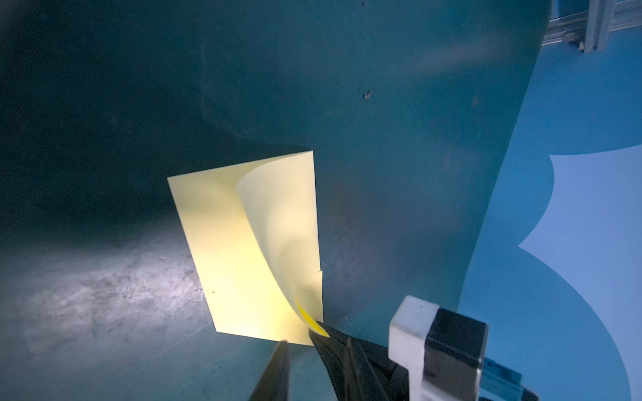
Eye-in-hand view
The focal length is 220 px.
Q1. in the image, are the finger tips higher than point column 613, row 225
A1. no

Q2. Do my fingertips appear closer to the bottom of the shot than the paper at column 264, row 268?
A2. yes

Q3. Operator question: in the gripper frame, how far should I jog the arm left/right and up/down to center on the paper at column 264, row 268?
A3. left: 4.0 cm, then down: 2.7 cm

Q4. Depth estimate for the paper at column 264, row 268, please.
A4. 17.4 cm

